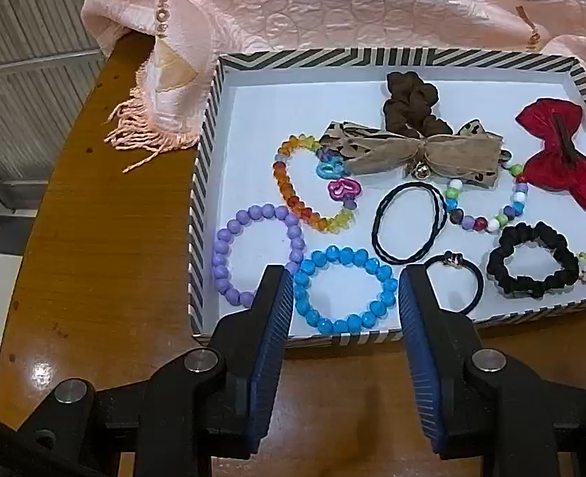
The extra depth of point (17, 261) over point (297, 359) is 97.8 cm.
The photo places point (444, 3) at a depth of 31.8 cm.
For point (1, 41) versus point (38, 121), the deeper object is point (38, 121).
Point (193, 212) and point (82, 84) differ in depth, and the closer of them is point (193, 212).
